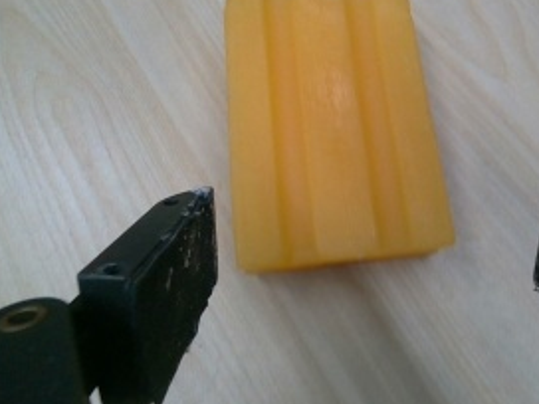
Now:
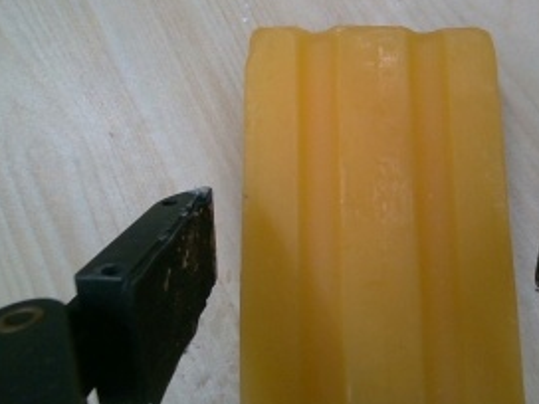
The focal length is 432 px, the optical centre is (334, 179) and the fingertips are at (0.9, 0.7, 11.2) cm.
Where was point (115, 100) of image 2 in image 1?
[123, 63]
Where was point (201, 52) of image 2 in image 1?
[189, 25]
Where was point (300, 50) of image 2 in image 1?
[264, 3]
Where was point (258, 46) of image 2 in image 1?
[232, 1]
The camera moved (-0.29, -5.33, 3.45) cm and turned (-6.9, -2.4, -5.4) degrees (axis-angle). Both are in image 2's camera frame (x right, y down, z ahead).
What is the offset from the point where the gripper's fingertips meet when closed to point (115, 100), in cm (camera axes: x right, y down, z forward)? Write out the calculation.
Match in image 1: (123, 63)
Lens distortion: small
Corrected for the turn = (123, 63) rotated by (6.9, 2.4, 5.4) degrees = (151, -11)
Parallax in y = -11 - 100 = -111 px
Pixels from centre = -11 - 179 = -190 px
Depth = (focal length * move down - pixels from centre * move ahead) / parallax = (432 * (-5.33) - (-190) * 3.45) / (-111) = (-2302.56 - (-655.5)) / (-111) = -1647.06 / (-111) = 14.8 cm
Right of the camera = (x - centre x) * depth / focal length = (115 - 334) * 14.8 / 432 = -7.5 cm
Down from the camera = (y - centre y) * depth / focal length = (100 - 179) * 14.8 / 432 = -2.7 cm
From the fingertips = (right, down, depth) - fingertips = (-7.5, -2.7, 14.8) - (0.9, 0.7, 11.2) = (-8.4, -3.4, 3.6) cm
Between the fingers? no
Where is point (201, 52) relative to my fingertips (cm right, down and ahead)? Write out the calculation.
Match in image 1: (189, 25)
Lens distortion: small
Corrected for the turn = (189, 25) rotated by (6.9, 2.4, 5.4) degrees = (220, -47)
Parallax in y = -47 - 52 = -99 px
Pixels from centre = -47 - 179 = -226 px
Depth = (focal length * move down - pixels from centre * move ahead) / parallax = (432 * (-5.33) - (-226) * 3.45) / (-99) = (-2302.56 - (-779.7)) / (-99) = -1522.86 / (-99) = 15.4 cm
Right of the camera = (x - centre x) * depth / focal length = (201 - 334) * 15.4 / 432 = -4.7 cm
Down from the camera = (y - centre y) * depth / focal length = (52 - 179) * 15.4 / 432 = -4.5 cm
From the fingertips = (right, down, depth) - fingertips = (-4.7, -4.5, 15.4) - (0.9, 0.7, 11.2) = (-5.6, -5.2, 4.2) cm
Between the fingers? no
